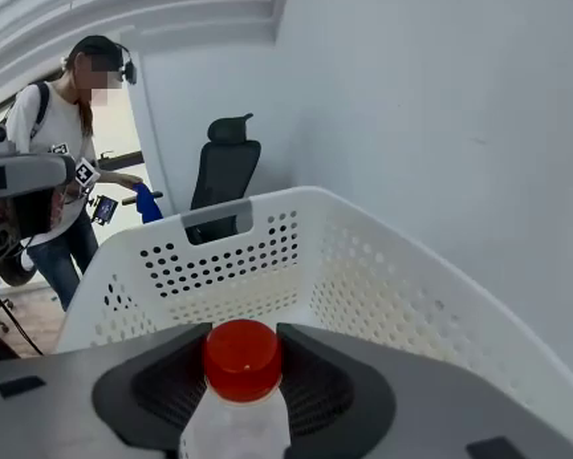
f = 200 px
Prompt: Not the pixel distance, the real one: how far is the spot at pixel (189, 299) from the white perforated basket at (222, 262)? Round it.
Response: 0.07 meters

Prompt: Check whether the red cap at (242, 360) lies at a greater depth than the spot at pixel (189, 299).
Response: no

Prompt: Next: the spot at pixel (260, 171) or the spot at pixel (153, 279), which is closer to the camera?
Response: the spot at pixel (153, 279)

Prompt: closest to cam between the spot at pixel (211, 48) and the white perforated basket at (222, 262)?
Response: the white perforated basket at (222, 262)

